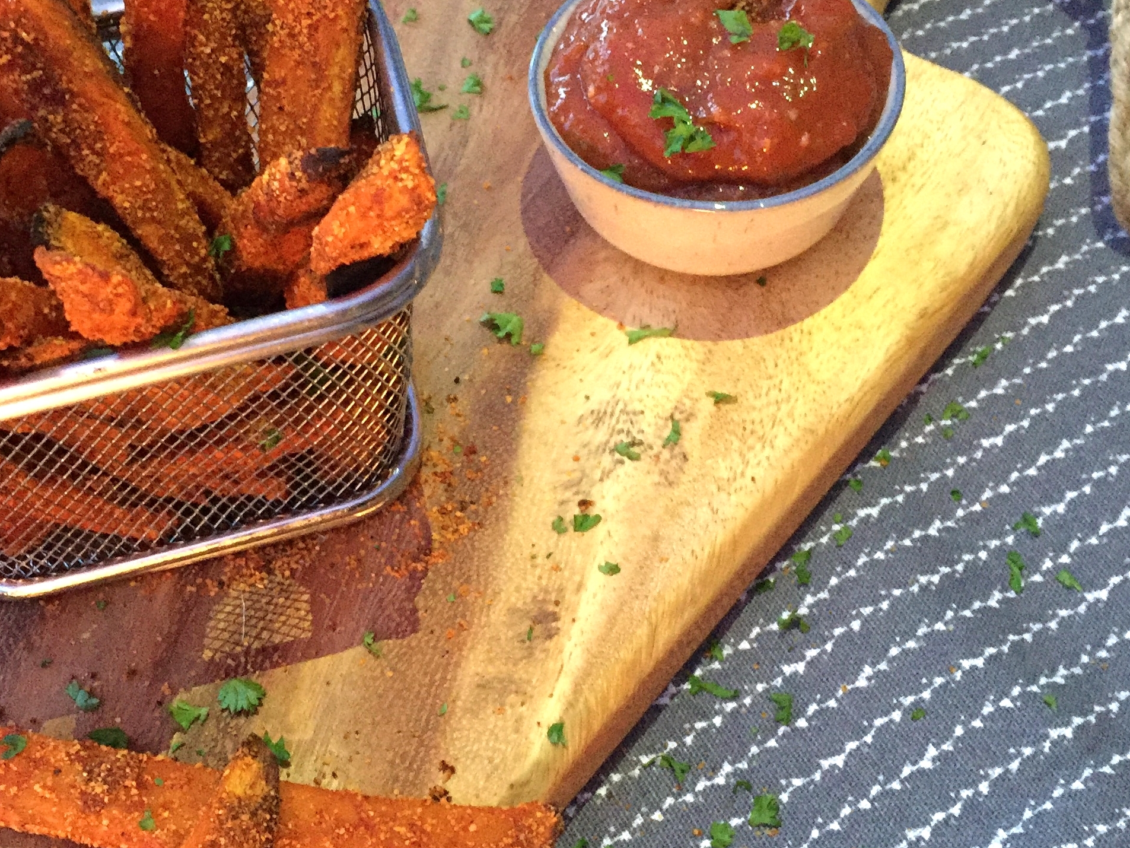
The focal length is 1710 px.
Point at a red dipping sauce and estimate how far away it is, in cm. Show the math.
Location: (714, 76)
Endpoints: (552, 59), (887, 93)
Size in pixels = sqrt((887 - 552)**2 + (93 - 59)**2) = 337 px
Physical size ~ 5.6 cm
Depth = focal length * physical size / size in pixels = 1710 * 5.6 / 337 = 28.4 cm
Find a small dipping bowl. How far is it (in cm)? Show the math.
Location: (710, 218)
Endpoints: (557, 172), (855, 189)
Size in pixels = sqrt((855 - 557)**2 + (189 - 172)**2) = 298 px
Physical size ~ 5.1 cm
Depth = focal length * physical size / size in pixels = 1710 * 5.1 / 298 = 29.3 cm
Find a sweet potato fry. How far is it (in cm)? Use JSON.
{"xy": [126, 791], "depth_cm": 25.9}
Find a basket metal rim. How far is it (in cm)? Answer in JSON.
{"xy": [213, 541], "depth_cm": 28.6}
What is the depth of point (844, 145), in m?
0.285
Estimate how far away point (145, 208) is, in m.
0.244
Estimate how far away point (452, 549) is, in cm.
28.7
